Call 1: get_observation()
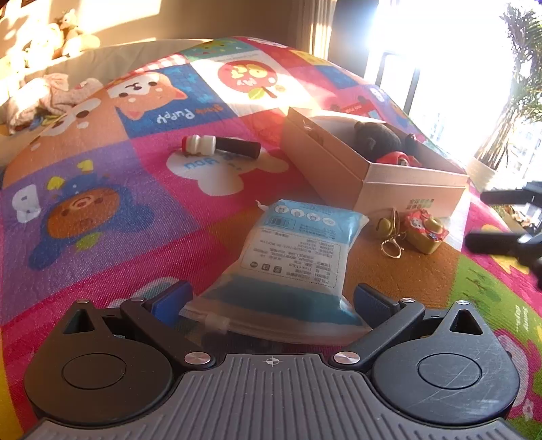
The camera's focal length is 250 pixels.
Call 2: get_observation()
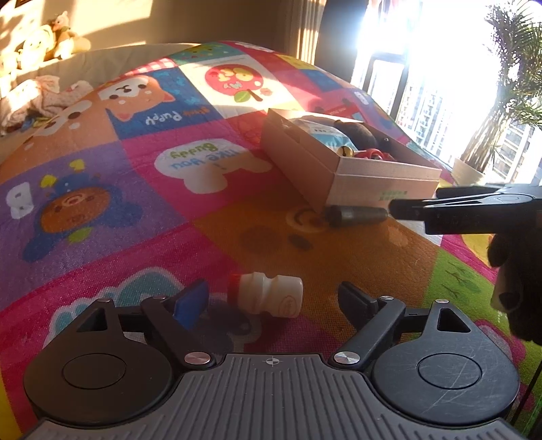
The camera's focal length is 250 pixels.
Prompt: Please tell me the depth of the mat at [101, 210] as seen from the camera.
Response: 20.4 centimetres.

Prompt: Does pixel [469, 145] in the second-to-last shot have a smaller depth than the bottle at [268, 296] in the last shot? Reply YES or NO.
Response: NO.

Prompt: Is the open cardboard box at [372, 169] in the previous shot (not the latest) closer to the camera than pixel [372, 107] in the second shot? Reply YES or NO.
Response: YES.

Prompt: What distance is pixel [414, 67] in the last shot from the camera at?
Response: 217.9 centimetres.

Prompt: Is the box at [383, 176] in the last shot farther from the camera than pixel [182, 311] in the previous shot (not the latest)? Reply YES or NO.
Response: YES.

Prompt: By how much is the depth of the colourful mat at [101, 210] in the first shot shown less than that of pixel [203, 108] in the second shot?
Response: 20.8 centimetres.

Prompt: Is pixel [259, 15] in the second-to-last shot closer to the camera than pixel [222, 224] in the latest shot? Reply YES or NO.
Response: NO.

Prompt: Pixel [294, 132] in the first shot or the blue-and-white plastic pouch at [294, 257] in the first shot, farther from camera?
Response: Pixel [294, 132] in the first shot.

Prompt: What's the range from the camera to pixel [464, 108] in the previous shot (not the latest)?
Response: 189.1 centimetres.

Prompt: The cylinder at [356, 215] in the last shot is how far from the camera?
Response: 24.4 centimetres.

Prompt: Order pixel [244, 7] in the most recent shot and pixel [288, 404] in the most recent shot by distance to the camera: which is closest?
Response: Pixel [288, 404] in the most recent shot.

